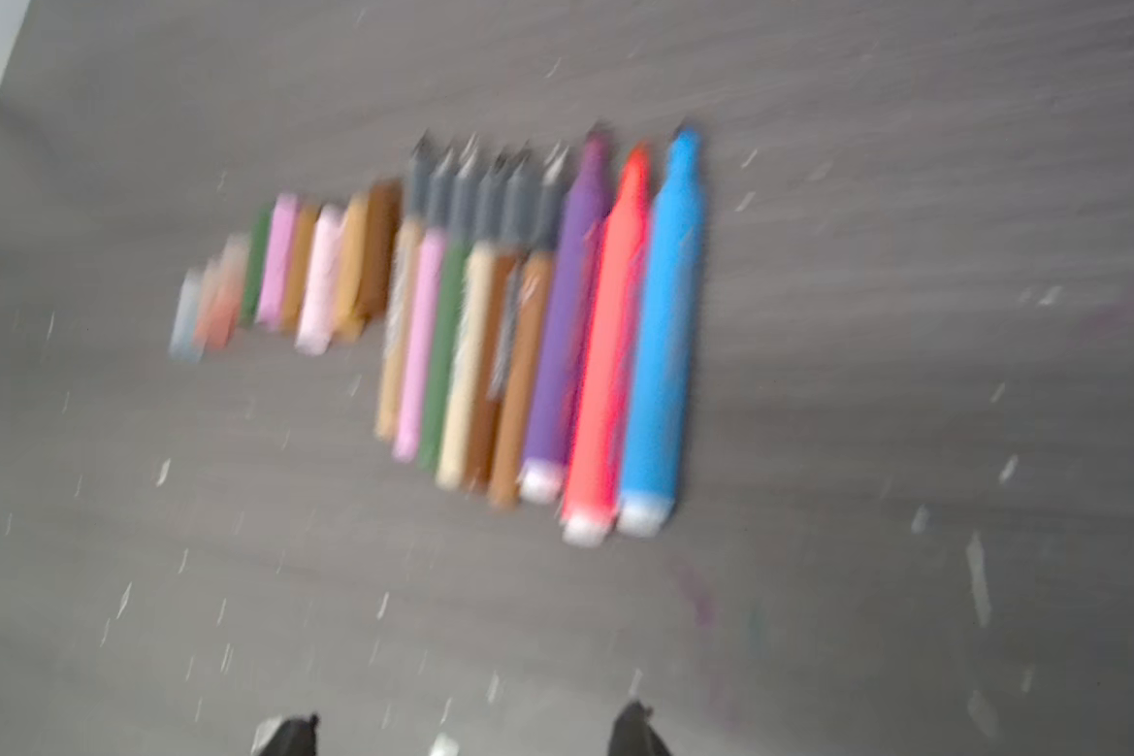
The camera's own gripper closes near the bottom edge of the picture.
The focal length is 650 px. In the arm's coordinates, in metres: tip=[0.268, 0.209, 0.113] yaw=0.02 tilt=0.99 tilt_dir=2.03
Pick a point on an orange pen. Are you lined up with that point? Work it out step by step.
Orange pen: at (588, 510)
Going straight down, the gripper lands at: (676, 706)
Error right in the picture: about -0.015 m
Error up in the picture: about 0.049 m
Picture right, in the arm's axes = (cos(yaw), sin(yaw)) = (cos(0.02), sin(0.02)) = (1.000, 0.020)
Picture up, in the arm's axes = (-sin(yaw), cos(yaw)) = (-0.020, 1.000)
Move = error right * picture right + error up * picture up = -0.015 * (1.000, 0.020) + 0.049 * (-0.020, 1.000) = (-0.016, 0.049) m
New position = tip + move = (0.268, 0.209) + (-0.016, 0.049) = (0.252, 0.258) m
Length of the move = sqrt((-0.016)^2 + 0.049^2) = 0.052 m
Lined up (within 0.02 m)? 0.052 >= 0.02, so no
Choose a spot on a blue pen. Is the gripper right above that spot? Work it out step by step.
Blue pen: at (672, 277)
Going straight down, the gripper lands at: (676, 706)
Error right in the picture: about 0.018 m
Error up in the picture: about 0.112 m
Picture right, in the arm's axes = (cos(yaw), sin(yaw)) = (cos(0.02), sin(0.02)) = (1.000, 0.020)
Picture up, in the arm's axes = (-sin(yaw), cos(yaw)) = (-0.020, 1.000)
Move = error right * picture right + error up * picture up = 0.018 * (1.000, 0.020) + 0.112 * (-0.020, 1.000) = (0.016, 0.112) m
New position = tip + move = (0.268, 0.209) + (0.016, 0.112) = (0.284, 0.321) m
Length of the move = sqrt(0.016^2 + 0.112^2) = 0.113 m
Lined up (within 0.02 m)? 0.113 >= 0.02, so no
